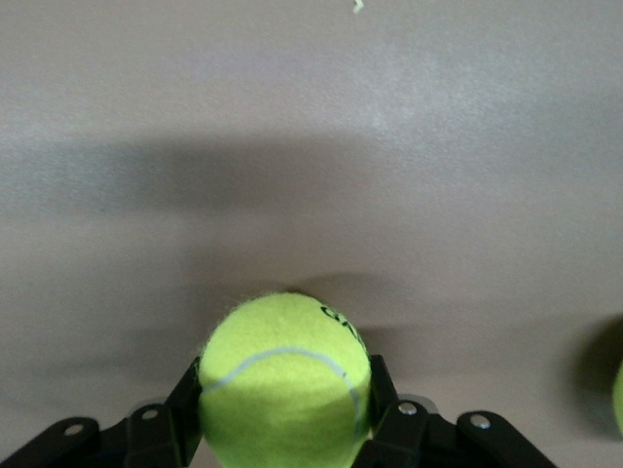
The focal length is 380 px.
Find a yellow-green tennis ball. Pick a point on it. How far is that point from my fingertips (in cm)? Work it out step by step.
Where the fingertips would meet: pixel (288, 372), depth ≈ 16.4 cm
Yellow-green tennis ball: pixel (284, 366), depth ≈ 11.4 cm
Forward = object depth - fingertip depth = 11.4 - 16.4 = -5.0 cm
Right of the fingertips ≈ 0.2 cm
Down from the fingertips ≈ -2.0 cm
Distance = √(forward² + right² + down²) = √((-5.0)² + 0.2² + (-2.0)²) = 5.4 cm
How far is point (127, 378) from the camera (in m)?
0.17
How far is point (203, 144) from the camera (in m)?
0.15
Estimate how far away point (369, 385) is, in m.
0.13
